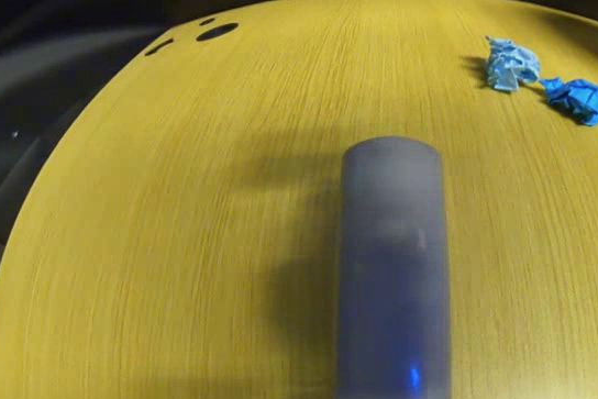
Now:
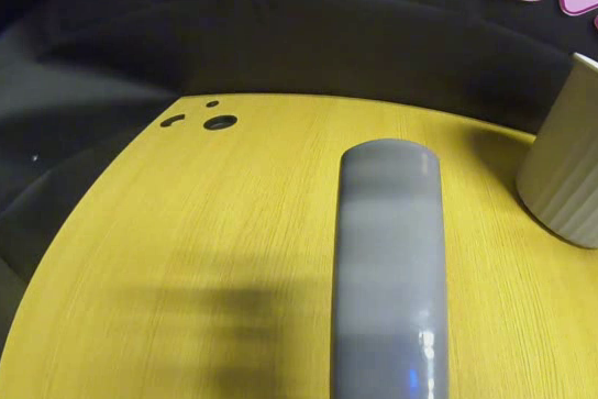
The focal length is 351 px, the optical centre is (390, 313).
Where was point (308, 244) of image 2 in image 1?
hidden
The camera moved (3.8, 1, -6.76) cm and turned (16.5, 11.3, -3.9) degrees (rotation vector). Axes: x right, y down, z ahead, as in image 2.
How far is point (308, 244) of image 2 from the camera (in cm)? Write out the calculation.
In image 1: hidden, so can't triangulate
Depth ≈ 33.1 cm
